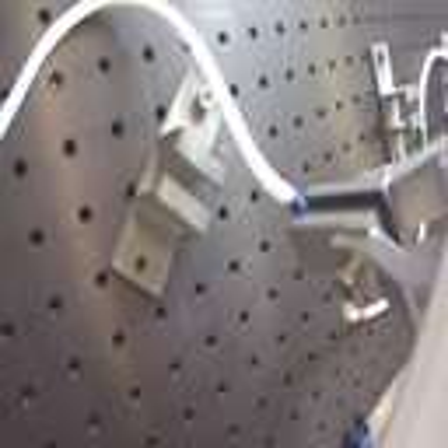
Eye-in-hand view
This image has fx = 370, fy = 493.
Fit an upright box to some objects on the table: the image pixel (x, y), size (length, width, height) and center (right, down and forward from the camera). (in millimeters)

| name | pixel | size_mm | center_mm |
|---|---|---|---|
| gray metal bracket | [162, 211] | [86, 30, 29] | [-21, -16, 178] |

